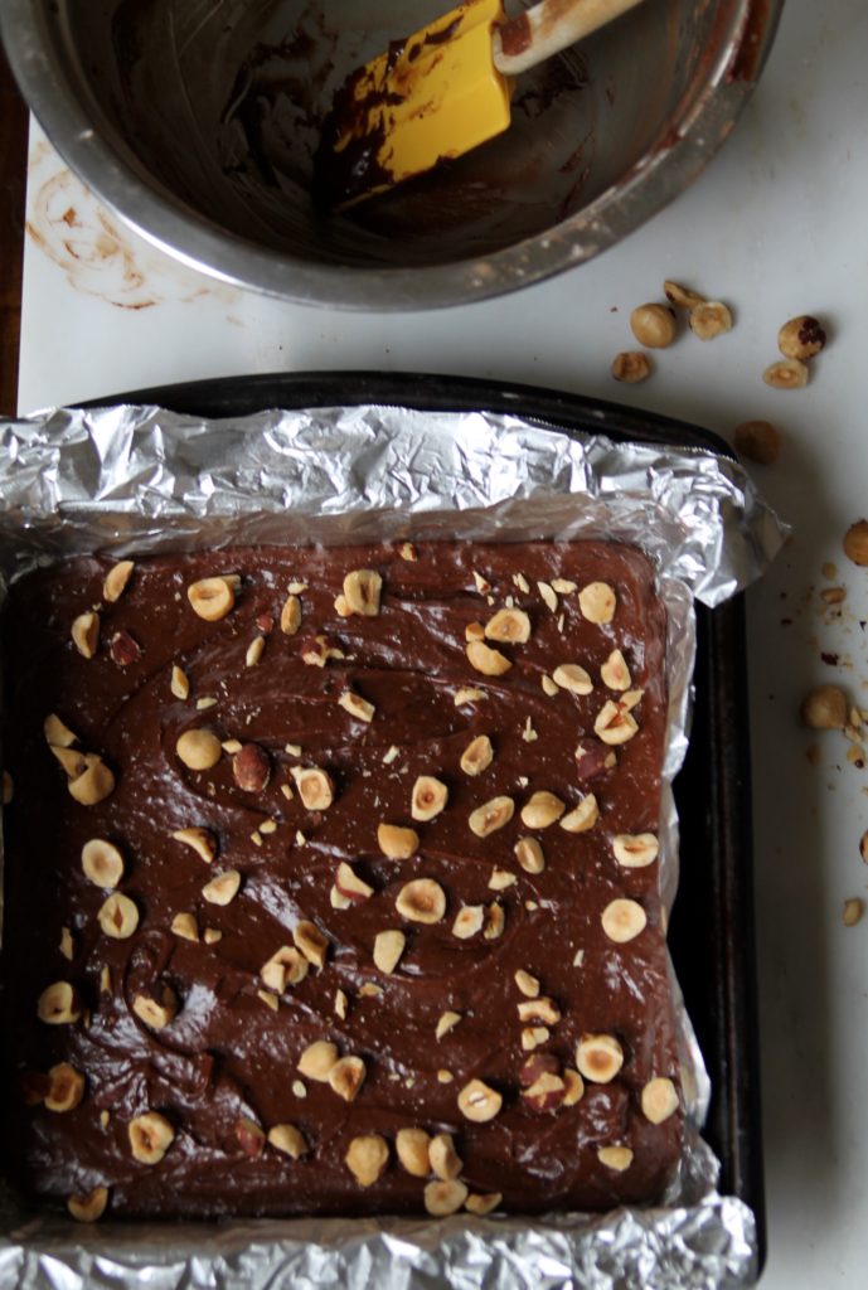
Q: wondering how long the black metal baking pan at 709,746 is
Use a full sentence.
A: The estimate for the length of the black metal baking pan at 709,746 is 0.265 m.
Q: What distance separates the black metal baking pan at 709,746 from the camera? Use a full sentence.
A: Judging by eye, the black metal baking pan at 709,746 is 0.502 m from the camera.
